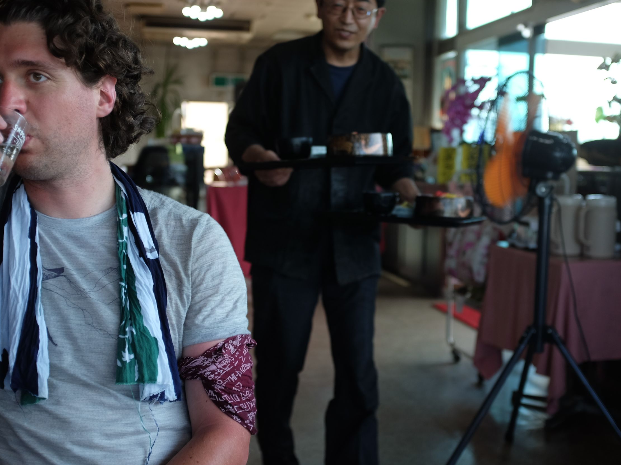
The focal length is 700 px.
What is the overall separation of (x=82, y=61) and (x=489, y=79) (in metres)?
2.71

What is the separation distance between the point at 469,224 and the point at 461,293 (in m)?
1.77

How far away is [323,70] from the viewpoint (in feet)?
7.01

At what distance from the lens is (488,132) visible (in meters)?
2.06

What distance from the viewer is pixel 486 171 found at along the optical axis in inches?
82.4

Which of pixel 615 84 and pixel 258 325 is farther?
pixel 615 84

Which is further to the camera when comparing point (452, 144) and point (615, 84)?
point (452, 144)

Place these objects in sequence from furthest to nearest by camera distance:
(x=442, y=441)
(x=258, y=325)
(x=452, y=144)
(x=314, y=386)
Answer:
1. (x=452, y=144)
2. (x=314, y=386)
3. (x=442, y=441)
4. (x=258, y=325)

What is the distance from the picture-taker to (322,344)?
394 cm

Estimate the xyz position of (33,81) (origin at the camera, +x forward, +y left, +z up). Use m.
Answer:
(1.07, 0.41, 0.22)

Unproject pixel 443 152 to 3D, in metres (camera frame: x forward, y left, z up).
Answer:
(4.66, -0.88, 0.53)

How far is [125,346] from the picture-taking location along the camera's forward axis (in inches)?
40.5

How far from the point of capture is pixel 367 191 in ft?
6.90

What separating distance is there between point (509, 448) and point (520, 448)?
0.04 metres

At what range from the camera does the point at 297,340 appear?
2.15 meters

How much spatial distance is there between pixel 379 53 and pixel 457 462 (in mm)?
4351

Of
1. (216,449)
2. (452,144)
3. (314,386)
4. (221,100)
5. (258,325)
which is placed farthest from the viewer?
(221,100)

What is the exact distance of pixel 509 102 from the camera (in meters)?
2.05

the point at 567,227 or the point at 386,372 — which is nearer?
the point at 567,227

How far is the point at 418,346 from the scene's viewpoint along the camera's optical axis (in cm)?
390

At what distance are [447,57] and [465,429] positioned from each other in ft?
13.9

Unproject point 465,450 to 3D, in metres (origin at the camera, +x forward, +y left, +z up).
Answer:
(2.53, -0.57, -0.80)

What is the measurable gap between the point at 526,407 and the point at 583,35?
254cm
